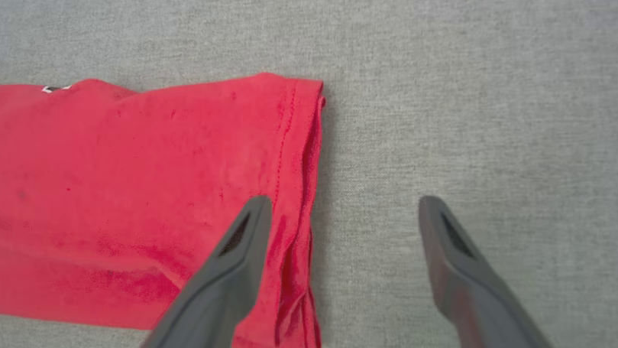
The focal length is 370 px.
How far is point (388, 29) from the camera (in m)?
0.188
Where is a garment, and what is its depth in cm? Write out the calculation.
Location: (104, 196)
Endpoints: (84, 323), (88, 79)
Apparent size = √((88 − 84)² + (323 − 79)²) = 244 px
Physical size ≈ 13.5 cm
Distance from the camera = focal length × physical size ÷ apparent size = 370 × 13.5 ÷ 244 = 20.5 cm
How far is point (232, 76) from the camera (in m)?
0.201
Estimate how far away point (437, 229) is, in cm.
9.0
